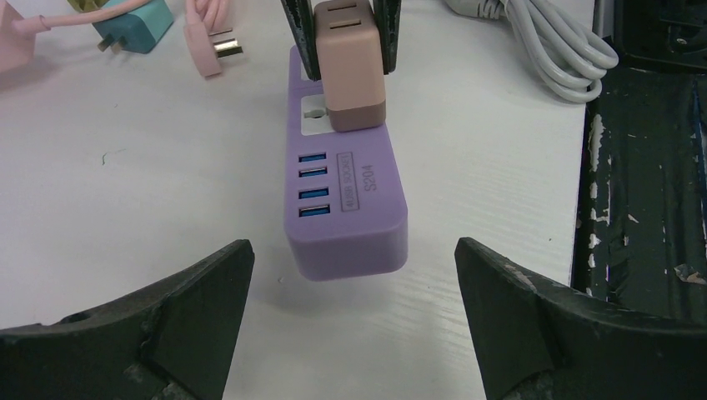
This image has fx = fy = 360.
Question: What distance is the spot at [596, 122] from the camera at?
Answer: The spot at [596, 122] sits 24.0 cm from the camera.

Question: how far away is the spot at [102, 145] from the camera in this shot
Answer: The estimated depth of the spot at [102, 145] from the camera is 25.4 cm.

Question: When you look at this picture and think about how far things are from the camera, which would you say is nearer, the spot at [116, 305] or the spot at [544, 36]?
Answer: Comparing how far the spot at [116, 305] and the spot at [544, 36] are from the camera, the nearer is the spot at [116, 305].

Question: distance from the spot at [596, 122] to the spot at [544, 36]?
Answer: The estimated distance from the spot at [544, 36] to the spot at [596, 122] is 6.9 cm.

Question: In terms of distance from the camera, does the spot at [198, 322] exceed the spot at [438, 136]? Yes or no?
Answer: no

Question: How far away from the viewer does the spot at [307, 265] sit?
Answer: Looking through the camera, the spot at [307, 265] is about 14.3 cm away.

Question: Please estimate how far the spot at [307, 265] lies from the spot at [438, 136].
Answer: The straight-line distance between the spot at [307, 265] and the spot at [438, 136] is 14.2 cm.

